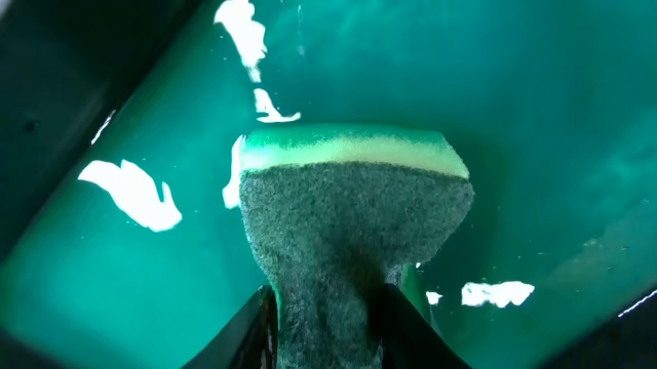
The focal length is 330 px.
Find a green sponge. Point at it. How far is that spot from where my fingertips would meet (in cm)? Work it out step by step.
Where the fingertips would meet: pixel (325, 303), depth ≈ 9.5 cm
Green sponge: pixel (356, 194), depth ≈ 7.5 cm
Forward = object depth − fingertip depth = 7.5 − 9.5 = -2.0 cm
Right of the fingertips ≈ 0.7 cm
Down from the fingertips ≈ -3.2 cm
Distance = √(forward² + right² + down²) = √((-2.0)² + 0.7² + (-3.2)²) = 3.8 cm
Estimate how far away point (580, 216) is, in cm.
11.1
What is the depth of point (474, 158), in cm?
10.5
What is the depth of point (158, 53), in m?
0.093
